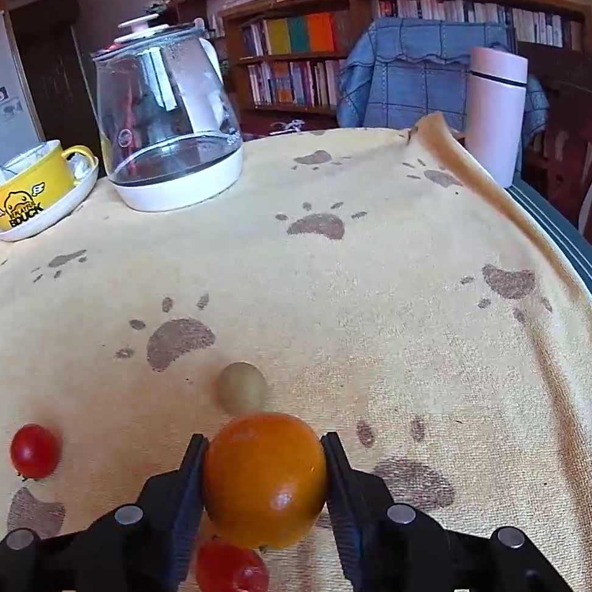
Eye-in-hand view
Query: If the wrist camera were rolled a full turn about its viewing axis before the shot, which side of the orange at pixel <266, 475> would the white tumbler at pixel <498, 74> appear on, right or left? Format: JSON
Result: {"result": "right"}
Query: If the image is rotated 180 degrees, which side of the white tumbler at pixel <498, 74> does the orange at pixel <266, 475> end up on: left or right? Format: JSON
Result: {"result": "right"}
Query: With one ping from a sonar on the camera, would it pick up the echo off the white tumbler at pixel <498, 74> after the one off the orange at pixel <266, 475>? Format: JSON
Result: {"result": "yes"}
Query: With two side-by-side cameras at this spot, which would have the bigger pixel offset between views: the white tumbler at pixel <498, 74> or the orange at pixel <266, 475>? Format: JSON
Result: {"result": "the orange"}
